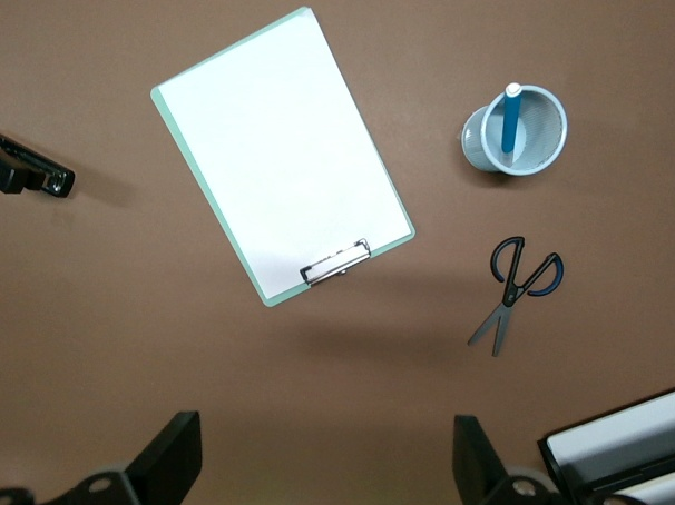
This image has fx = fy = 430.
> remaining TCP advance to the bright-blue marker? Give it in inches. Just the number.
12.1
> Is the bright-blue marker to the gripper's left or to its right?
right
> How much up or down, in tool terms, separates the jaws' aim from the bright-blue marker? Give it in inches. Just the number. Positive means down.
-7.1
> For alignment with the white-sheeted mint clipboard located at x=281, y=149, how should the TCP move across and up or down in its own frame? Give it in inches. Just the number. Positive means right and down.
(-3.3, -6.5)
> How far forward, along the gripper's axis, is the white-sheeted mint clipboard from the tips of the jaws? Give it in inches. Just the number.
15.6
